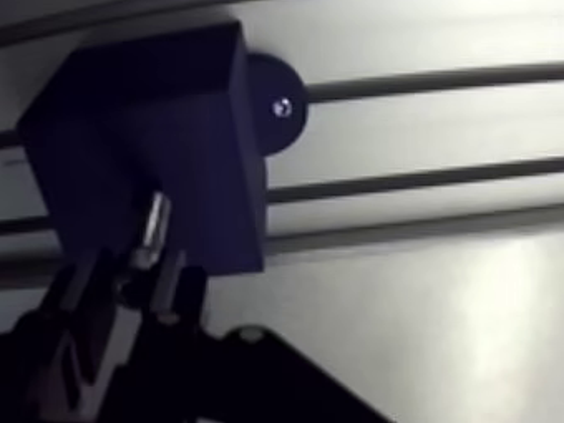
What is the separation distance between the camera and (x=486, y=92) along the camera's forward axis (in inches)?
10.68

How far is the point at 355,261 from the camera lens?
314 mm

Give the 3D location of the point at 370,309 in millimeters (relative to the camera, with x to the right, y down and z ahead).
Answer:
(47, 52, 333)

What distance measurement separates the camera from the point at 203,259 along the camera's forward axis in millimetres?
232

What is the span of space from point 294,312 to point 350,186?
0.250 ft

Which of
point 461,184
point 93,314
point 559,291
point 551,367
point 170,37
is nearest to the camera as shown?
point 93,314

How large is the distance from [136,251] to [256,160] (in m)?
0.076

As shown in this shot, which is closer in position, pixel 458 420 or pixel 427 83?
pixel 427 83

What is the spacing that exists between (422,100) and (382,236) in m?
0.073

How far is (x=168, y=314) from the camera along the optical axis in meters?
0.137

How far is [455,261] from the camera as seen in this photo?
0.315 metres

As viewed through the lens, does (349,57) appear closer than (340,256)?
Yes

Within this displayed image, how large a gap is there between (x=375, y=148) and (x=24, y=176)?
0.554 feet

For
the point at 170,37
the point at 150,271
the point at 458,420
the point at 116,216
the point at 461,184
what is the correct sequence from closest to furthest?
the point at 150,271
the point at 116,216
the point at 170,37
the point at 461,184
the point at 458,420

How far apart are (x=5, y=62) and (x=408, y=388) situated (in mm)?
286

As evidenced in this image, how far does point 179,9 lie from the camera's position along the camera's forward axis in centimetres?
25.1

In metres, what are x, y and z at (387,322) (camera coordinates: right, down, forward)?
(0.057, 0.060, 0.339)

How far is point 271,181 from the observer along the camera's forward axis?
29.7 centimetres

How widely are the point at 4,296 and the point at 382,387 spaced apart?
8.82 inches

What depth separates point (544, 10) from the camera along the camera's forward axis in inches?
9.78

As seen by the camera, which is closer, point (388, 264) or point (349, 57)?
point (349, 57)

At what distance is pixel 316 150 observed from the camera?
28.8 centimetres

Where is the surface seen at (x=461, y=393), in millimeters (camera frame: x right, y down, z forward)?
(112, 112, 372)
